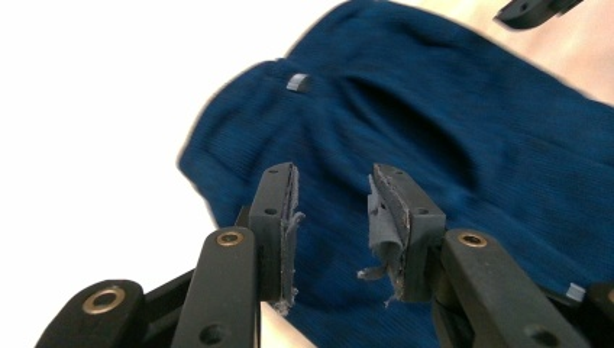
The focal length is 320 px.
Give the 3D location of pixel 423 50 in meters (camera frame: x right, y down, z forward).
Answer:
(0.071, -0.076, 0.192)

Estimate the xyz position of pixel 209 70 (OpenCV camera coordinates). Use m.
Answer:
(-0.065, -0.069, 0.209)

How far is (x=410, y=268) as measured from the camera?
0.261 feet

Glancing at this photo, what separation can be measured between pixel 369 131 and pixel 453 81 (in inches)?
2.58

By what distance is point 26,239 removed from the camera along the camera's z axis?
0.164m

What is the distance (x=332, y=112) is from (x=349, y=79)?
0.025 meters

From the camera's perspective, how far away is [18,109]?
7.71 inches

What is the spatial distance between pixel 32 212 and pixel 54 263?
3.4cm

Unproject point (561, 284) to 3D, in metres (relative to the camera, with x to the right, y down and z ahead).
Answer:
(0.117, 0.051, 0.144)

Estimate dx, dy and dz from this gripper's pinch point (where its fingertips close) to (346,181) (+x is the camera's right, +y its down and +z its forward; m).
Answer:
(0.010, -0.004, 0.042)

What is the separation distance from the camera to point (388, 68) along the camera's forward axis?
185 mm

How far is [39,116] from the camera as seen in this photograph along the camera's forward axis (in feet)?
0.636

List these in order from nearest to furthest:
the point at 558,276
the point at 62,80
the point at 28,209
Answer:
1. the point at 558,276
2. the point at 28,209
3. the point at 62,80

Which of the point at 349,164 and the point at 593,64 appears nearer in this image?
the point at 349,164

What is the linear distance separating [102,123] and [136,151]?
3.2cm

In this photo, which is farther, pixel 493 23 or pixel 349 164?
pixel 493 23

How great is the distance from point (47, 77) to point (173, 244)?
149 millimetres

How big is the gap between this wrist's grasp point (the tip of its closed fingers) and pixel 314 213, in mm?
44

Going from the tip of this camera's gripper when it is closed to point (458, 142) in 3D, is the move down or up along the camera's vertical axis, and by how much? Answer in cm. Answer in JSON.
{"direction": "up", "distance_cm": 2.5}

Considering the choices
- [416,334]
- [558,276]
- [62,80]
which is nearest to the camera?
[416,334]

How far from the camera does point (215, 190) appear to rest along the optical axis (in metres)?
0.167

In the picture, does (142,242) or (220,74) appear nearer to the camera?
(142,242)

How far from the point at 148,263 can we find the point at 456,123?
181 millimetres

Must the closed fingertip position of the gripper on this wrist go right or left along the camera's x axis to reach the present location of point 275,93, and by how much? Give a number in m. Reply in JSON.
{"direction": "left", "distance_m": 0.027}

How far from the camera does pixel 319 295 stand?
142mm

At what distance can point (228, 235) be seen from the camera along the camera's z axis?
7.1 cm

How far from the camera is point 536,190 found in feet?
0.561
